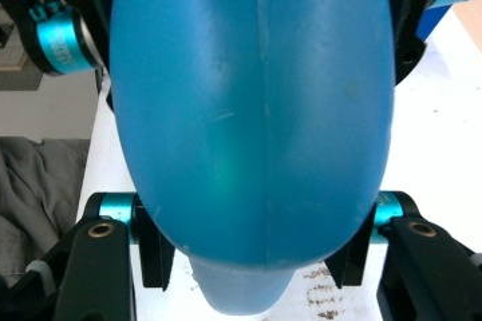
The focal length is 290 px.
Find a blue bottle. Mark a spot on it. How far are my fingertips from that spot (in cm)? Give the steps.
Where the fingertips would meet: at (233, 182), depth: about 11.2 cm
Blue bottle: at (253, 80), depth: about 4.4 cm
Ahead = object depth - fingertip depth = 4.4 - 11.2 = -6.8 cm
Right of the fingertips: about -0.2 cm
Down from the fingertips: about -2.0 cm
Distance = sqrt(ahead^2 + right^2 + down^2) = sqrt((-6.8)^2 + (-0.2)^2 + (-2.0)^2) = 7.1 cm
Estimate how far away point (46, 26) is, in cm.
7.7
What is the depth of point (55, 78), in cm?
125.3
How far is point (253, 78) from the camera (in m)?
0.044
